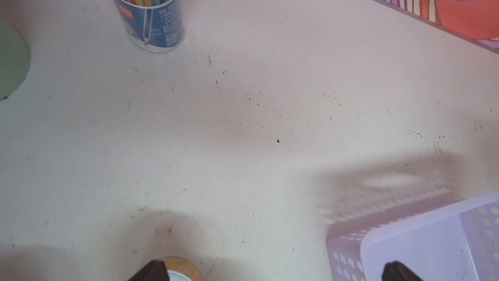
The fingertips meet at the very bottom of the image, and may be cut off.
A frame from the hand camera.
> From where the fingers are now, what move reaches the blue-labelled can @ (154, 23)? Give all three directions. Give it in inches. Format: JSON Count right and up and forward as positive.
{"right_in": -4.8, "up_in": 3.4, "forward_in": 7.8}
